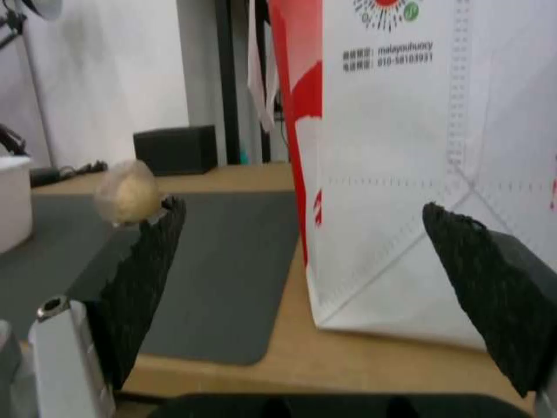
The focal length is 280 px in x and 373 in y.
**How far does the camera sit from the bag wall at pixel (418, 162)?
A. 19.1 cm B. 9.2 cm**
A

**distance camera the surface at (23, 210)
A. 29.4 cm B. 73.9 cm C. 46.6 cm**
C

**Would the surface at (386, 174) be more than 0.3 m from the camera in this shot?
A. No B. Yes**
A

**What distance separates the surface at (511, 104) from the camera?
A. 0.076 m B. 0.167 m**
B

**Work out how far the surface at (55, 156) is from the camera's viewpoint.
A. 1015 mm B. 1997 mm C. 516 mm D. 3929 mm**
A

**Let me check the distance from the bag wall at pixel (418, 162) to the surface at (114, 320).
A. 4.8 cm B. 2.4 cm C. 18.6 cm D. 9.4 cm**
C

